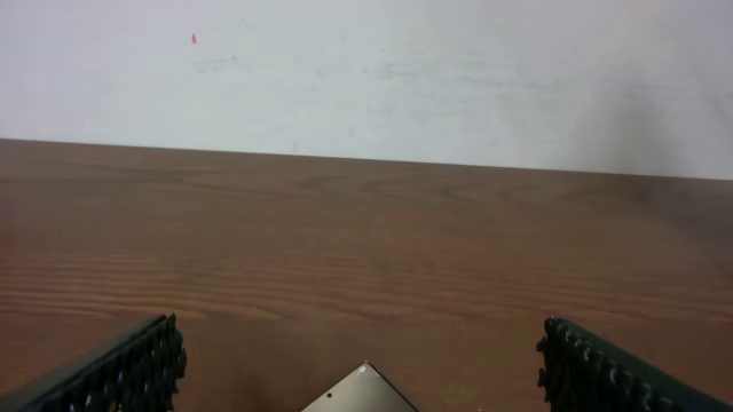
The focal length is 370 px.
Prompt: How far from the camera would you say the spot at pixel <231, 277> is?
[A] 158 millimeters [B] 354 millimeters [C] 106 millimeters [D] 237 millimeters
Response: B

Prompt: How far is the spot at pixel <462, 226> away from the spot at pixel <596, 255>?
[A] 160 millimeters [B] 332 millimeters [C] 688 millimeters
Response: A

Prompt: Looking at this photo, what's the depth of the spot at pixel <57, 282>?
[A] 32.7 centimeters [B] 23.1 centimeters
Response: A

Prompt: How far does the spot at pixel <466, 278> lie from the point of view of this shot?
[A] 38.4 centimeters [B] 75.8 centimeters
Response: A

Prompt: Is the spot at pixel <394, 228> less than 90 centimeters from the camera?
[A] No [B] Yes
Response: B

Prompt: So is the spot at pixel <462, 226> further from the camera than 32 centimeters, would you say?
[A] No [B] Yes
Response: B

